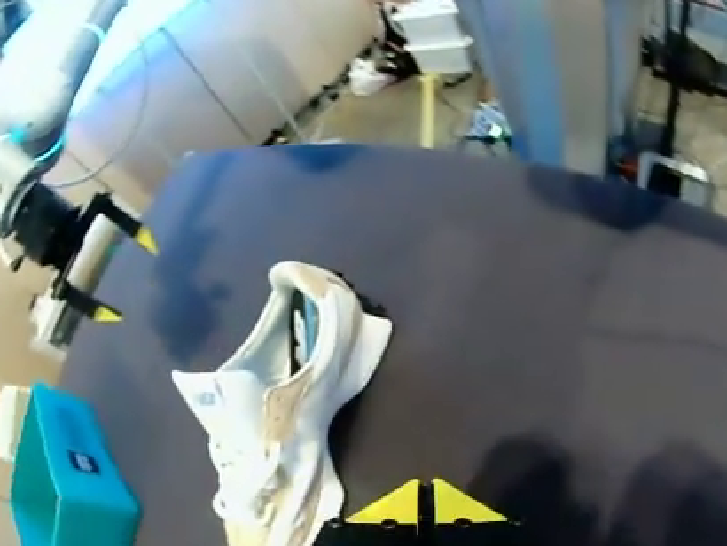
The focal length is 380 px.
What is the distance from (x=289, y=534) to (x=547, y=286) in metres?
0.33

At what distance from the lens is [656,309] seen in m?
0.26

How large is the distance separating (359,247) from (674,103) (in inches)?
43.88

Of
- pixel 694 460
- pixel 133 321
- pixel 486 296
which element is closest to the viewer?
pixel 694 460

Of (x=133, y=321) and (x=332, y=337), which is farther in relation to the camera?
(x=133, y=321)

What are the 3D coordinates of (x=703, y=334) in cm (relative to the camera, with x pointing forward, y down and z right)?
(22.4, 4.0, 29.3)

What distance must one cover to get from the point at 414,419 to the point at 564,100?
61.3cm

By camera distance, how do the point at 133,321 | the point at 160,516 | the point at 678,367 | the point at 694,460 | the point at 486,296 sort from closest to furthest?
the point at 694,460 < the point at 678,367 < the point at 486,296 < the point at 160,516 < the point at 133,321

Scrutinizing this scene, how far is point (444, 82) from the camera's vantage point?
6.864ft

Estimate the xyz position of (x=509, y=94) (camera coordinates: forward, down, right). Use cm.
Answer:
(68.5, -38.8, 28.4)

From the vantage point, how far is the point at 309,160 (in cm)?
62.1

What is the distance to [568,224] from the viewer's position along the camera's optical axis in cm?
34.4

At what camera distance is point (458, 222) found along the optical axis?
16.00 inches

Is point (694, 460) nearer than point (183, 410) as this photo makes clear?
Yes

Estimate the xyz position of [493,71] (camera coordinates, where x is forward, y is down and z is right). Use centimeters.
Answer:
(68.7, -44.3, 25.1)

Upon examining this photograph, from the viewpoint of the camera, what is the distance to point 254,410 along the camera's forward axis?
23.6 cm

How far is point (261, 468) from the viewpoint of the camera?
23.7 cm

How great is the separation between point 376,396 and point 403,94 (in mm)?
2233

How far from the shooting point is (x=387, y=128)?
1.99 metres

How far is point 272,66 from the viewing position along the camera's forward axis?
2176mm

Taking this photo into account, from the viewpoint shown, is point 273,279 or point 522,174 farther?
point 522,174

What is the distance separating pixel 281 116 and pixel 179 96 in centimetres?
76.0

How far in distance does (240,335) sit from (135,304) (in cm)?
37.9
